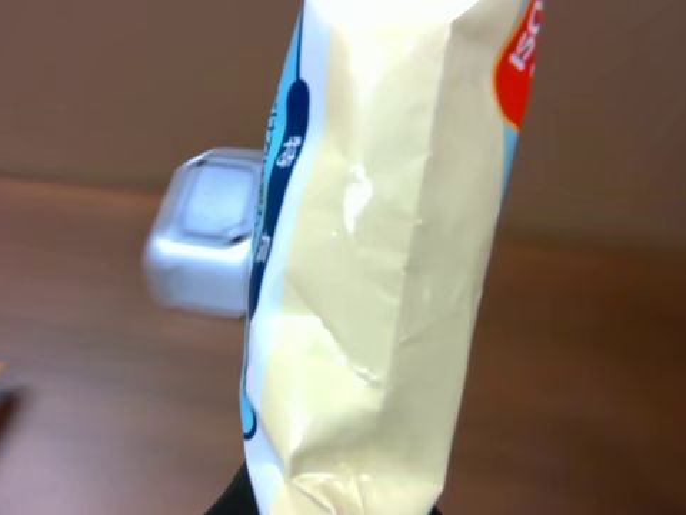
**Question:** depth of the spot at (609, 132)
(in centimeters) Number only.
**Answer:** 38.3

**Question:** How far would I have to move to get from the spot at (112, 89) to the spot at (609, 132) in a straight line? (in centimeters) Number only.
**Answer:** 45.4

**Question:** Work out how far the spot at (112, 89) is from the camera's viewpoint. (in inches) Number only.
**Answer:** 17.6

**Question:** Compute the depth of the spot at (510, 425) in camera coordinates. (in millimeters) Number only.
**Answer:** 329

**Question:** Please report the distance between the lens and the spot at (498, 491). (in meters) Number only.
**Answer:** 0.062

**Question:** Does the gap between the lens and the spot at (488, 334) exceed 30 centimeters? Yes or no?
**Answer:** Yes.

